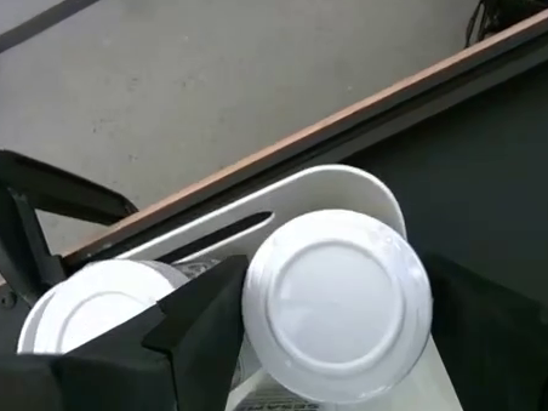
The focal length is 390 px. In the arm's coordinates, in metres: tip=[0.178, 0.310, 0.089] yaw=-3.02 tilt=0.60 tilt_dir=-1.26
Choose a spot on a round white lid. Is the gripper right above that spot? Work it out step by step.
Round white lid: at (337, 302)
Going straight down, the gripper lands at: (334, 279)
Offset right in the image ~ 0.001 m
Offset up in the image ~ -0.006 m
Image right, in the arm's axes = (cos(yaw), sin(yaw)) = (cos(-3.02), sin(-3.02)) = (-0.993, -0.121)
Image up, in the arm's axes = (-sin(yaw), cos(yaw)) = (0.121, -0.993)
Move = offset right * image right + offset up * image up = 0.001 * (-0.993, -0.121) + (-0.006) * (0.121, -0.993) = (-0.002, 0.006) m
New position = tip + move = (0.178, 0.310) + (-0.002, 0.006) = (0.176, 0.316) m
Distance to move = sqrt((-0.002)**2 + 0.006**2) = 0.006 m
Lined up (within 0.02 m)? 0.006 < 0.02, so yes
